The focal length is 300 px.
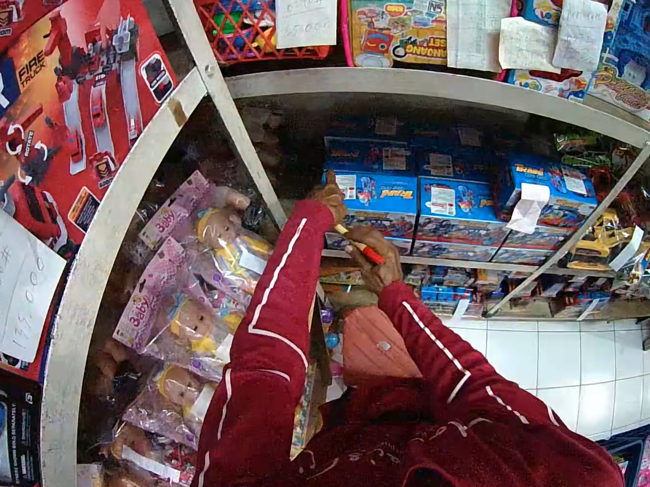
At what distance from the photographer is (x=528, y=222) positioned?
1.590 ft

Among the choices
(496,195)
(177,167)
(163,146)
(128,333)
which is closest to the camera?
(163,146)

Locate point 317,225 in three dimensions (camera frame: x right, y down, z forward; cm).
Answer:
(-1.1, -2.6, 42.9)

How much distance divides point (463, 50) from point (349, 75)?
0.16m

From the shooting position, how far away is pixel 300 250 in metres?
0.40

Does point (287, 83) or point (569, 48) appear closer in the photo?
point (569, 48)

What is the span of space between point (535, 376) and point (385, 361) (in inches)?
40.13

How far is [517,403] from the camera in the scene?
260 mm

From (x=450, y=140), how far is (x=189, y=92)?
1.918 ft

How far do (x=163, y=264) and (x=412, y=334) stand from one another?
0.49 metres

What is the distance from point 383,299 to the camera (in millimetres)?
494

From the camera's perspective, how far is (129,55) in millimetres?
176

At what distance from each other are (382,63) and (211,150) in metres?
0.62

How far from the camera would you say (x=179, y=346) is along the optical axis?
540mm

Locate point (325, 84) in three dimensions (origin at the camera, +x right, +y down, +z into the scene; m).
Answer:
(-0.003, -0.218, 0.370)

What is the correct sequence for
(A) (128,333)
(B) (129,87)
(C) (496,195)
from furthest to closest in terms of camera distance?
(C) (496,195), (A) (128,333), (B) (129,87)

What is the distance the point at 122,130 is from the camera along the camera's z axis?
0.19 metres

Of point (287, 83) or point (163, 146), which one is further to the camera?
point (287, 83)

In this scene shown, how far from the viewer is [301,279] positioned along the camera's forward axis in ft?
1.25

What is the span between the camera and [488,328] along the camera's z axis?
1.25 m

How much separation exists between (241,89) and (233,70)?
0.124 ft

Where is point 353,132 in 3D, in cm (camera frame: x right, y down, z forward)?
(6.7, -27.0, 69.4)

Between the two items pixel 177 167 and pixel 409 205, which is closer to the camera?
pixel 409 205
